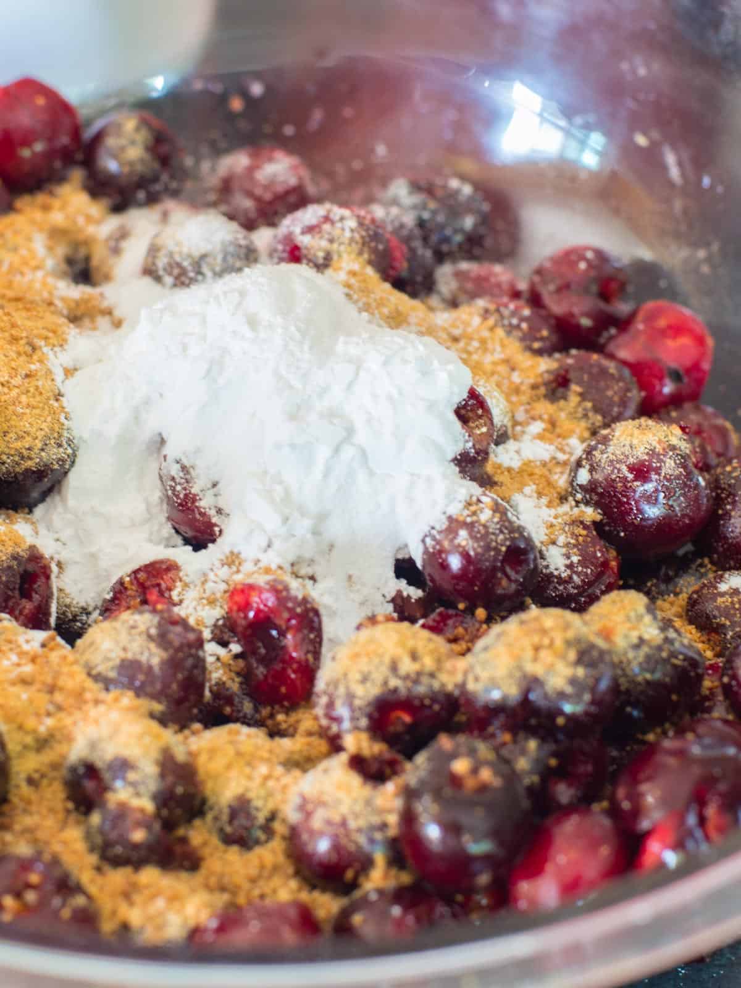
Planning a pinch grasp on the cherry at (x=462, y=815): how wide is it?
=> About 2.0 cm
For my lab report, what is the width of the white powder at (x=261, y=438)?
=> About 6.6 cm
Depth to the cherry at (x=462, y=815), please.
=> About 18.8 cm
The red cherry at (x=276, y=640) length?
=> About 2.0 cm
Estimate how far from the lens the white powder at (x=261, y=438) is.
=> About 25.0 cm
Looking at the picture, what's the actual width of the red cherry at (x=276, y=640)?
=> About 1.3 cm
